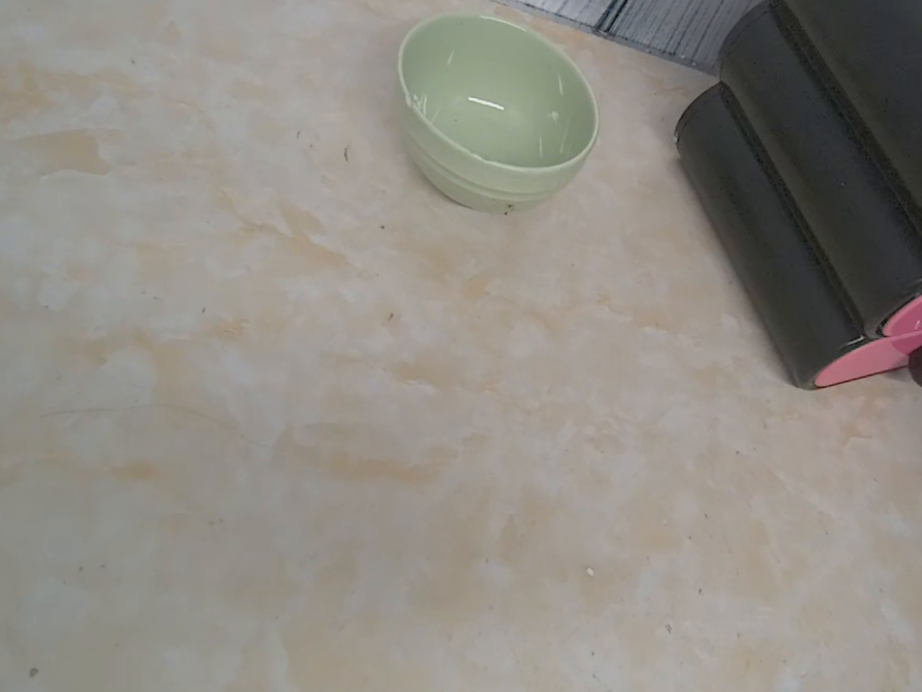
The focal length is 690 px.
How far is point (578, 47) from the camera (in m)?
0.514
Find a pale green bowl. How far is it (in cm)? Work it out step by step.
Pixel: (496, 95)
Edge pixels: (490, 16), (509, 210)
Apparent size = √((509 - 490)² + (210 - 16)²) = 195 px
Physical size ≈ 10.9 cm
Depth = focal length × physical size / apparent size = 690 × 10.9 / 195 = 38.6 cm
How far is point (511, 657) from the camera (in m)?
0.296
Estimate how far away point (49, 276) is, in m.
0.305
